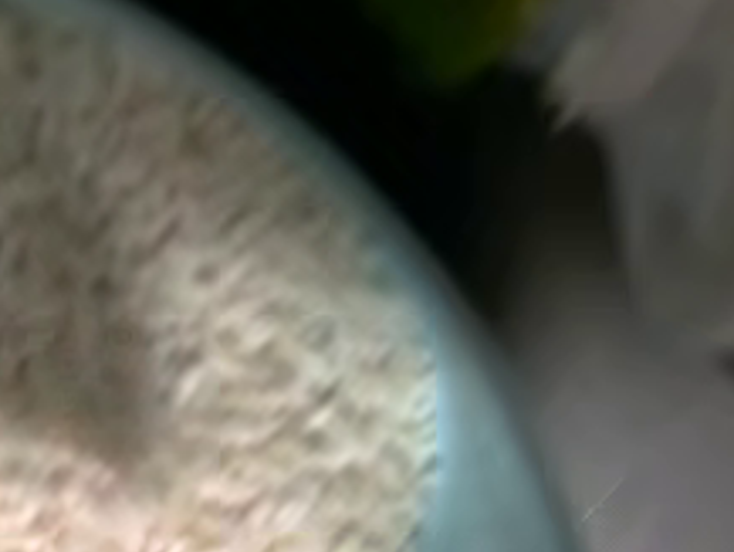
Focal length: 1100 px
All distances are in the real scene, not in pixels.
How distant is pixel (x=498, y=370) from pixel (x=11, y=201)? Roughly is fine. 0.05 metres
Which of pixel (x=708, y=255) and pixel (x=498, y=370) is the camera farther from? Pixel (x=498, y=370)
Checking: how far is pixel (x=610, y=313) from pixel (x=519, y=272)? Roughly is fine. 0.01 metres
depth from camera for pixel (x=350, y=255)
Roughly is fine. 0.11 metres
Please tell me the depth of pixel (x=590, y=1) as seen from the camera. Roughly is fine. 0.06 metres
